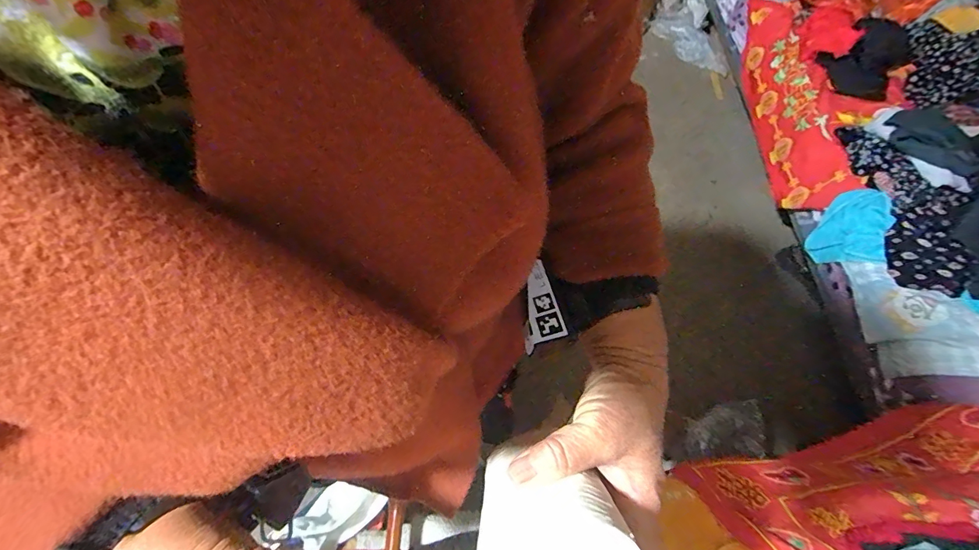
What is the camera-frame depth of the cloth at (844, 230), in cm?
104.2
